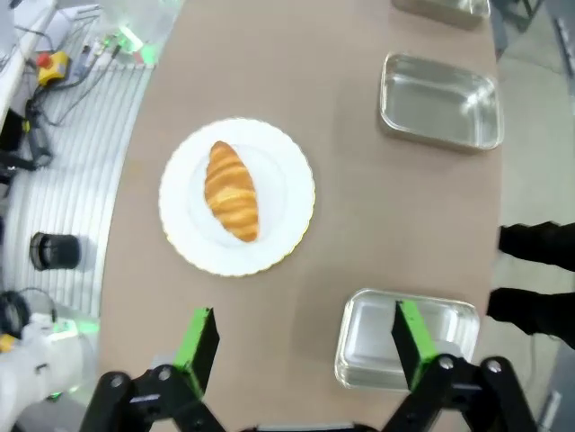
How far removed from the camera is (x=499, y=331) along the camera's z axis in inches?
48.22

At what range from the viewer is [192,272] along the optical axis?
1.485ft

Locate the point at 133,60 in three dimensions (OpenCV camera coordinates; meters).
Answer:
(-0.370, -0.387, 0.647)

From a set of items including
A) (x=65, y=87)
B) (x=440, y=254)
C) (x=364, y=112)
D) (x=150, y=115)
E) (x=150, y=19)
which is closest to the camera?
(x=440, y=254)

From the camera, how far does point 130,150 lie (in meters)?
0.482

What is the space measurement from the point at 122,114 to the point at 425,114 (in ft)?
2.049

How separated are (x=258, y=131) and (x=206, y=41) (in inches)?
8.32

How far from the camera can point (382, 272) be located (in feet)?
1.414

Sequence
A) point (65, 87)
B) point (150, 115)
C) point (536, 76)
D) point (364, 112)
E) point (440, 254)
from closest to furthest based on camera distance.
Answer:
point (440, 254)
point (364, 112)
point (150, 115)
point (65, 87)
point (536, 76)

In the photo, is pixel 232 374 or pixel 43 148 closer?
pixel 232 374

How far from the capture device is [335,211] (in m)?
0.444

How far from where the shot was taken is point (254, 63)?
477mm

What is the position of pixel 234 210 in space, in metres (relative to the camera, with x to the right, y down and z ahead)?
(-0.068, -0.016, 0.414)

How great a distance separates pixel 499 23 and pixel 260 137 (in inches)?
49.32

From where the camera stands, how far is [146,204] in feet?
1.540

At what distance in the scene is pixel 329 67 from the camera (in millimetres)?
466

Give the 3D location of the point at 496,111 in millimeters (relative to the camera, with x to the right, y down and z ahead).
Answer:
(306, -164, 387)

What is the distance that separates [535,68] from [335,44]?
5.632 ft

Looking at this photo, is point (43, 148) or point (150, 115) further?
point (43, 148)

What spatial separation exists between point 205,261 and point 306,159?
7.95 inches

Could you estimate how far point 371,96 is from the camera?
456 millimetres

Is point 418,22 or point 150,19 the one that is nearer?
point 418,22

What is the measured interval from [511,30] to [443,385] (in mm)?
2185
